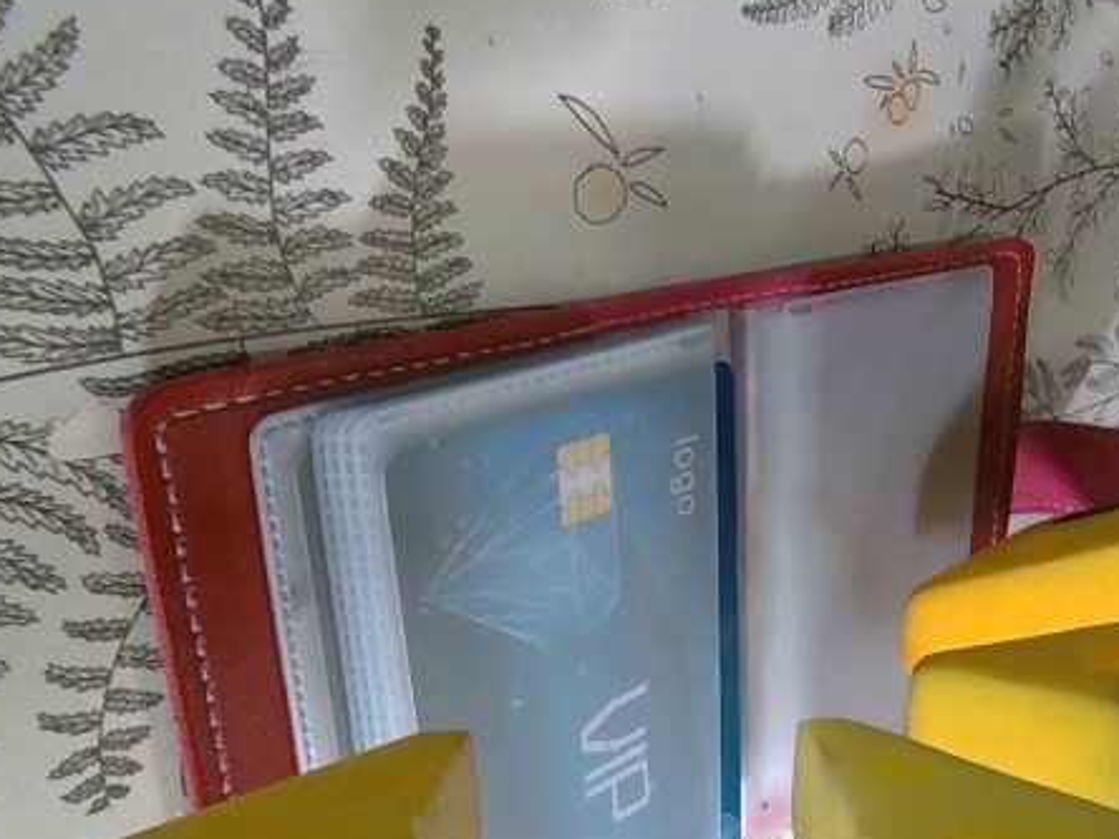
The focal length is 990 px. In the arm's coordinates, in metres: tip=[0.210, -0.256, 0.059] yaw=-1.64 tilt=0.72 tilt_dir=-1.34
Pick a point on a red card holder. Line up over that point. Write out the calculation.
Red card holder: pixel (187, 432)
Going straight down, the gripper lands at: (463, 651)
Gap right in the picture: about -0.026 m
Gap up in the picture: about 0.031 m
Picture right, in the arm's axes = (cos(yaw), sin(yaw)) = (cos(-1.64), sin(-1.64)) = (-0.069, -0.998)
Picture up, in the arm's axes = (-sin(yaw), cos(yaw)) = (0.998, -0.069)
Move = gap right * picture right + gap up * picture up = -0.026 * (-0.069, -0.998) + 0.031 * (0.998, -0.069) = (0.033, 0.024) m
New position = tip + move = (0.210, -0.256) + (0.033, 0.024) = (0.243, -0.232) m
Distance to move = sqrt(0.033^2 + 0.024^2) = 0.041 m
Lined up before moving (within 0.02 m)? 0.041 >= 0.02, so no
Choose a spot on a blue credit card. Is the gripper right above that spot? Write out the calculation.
Blue credit card: pixel (563, 532)
Going straight down, the gripper lands at: (463, 651)
Gap right in the picture: about 0.015 m
Gap up in the picture: about 0.011 m
Picture right, in the arm's axes = (cos(yaw), sin(yaw)) = (cos(-1.64), sin(-1.64)) = (-0.069, -0.998)
Picture up, in the arm's axes = (-sin(yaw), cos(yaw)) = (0.998, -0.069)
Move = gap right * picture right + gap up * picture up = 0.015 * (-0.069, -0.998) + 0.011 * (0.998, -0.069) = (0.010, -0.016) m
New position = tip + move = (0.210, -0.256) + (0.010, -0.016) = (0.220, -0.272) m
Distance to move = sqrt(0.010^2 + (-0.016)^2) = 0.019 m
Lined up (within 0.02 m)? 0.019 < 0.02, so yes
